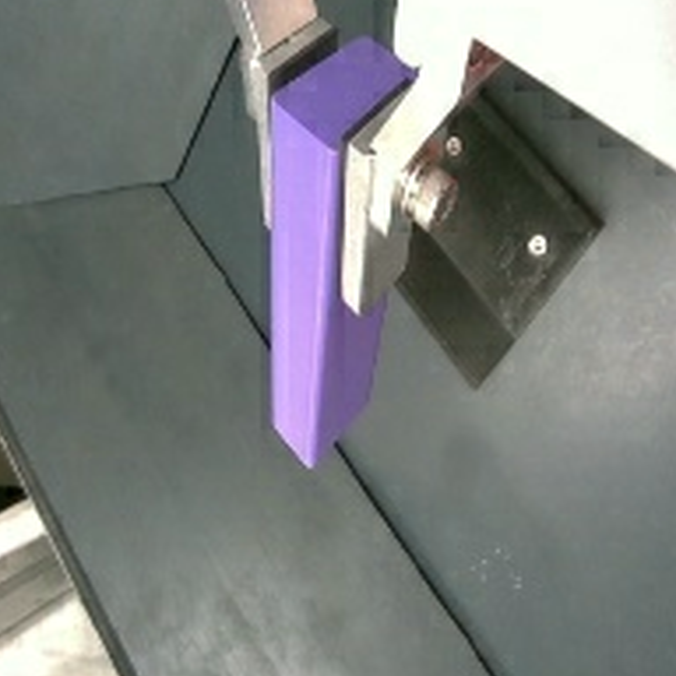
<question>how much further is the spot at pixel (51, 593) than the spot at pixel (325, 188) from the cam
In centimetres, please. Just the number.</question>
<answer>32</answer>
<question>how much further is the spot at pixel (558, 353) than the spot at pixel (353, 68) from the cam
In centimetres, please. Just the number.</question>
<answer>24</answer>
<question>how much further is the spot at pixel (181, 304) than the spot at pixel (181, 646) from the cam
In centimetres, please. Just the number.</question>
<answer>8</answer>
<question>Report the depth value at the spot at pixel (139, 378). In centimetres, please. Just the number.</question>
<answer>46</answer>
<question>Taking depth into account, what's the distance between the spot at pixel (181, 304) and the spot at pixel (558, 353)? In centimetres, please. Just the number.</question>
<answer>31</answer>
